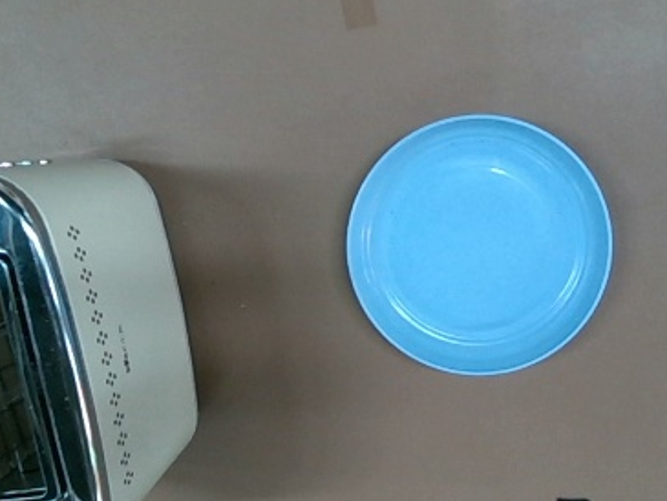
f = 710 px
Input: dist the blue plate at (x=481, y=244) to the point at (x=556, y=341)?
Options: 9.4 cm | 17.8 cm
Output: 9.4 cm
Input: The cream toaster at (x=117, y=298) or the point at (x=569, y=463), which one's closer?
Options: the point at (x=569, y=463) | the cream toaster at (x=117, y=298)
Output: the cream toaster at (x=117, y=298)
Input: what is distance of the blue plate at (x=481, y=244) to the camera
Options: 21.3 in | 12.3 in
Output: 21.3 in
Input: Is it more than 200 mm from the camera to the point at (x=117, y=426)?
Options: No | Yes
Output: Yes
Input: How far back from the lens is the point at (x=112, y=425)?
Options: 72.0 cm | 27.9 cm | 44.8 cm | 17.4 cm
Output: 44.8 cm
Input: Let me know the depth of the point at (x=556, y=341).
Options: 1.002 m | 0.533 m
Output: 0.533 m
